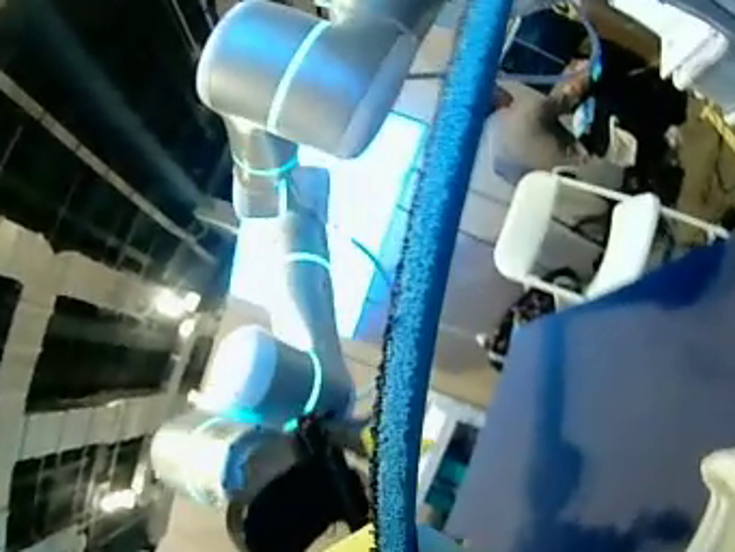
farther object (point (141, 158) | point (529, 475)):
Point (141, 158)
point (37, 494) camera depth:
14.1 feet
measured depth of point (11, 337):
12.6 feet
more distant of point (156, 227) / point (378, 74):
Point (156, 227)
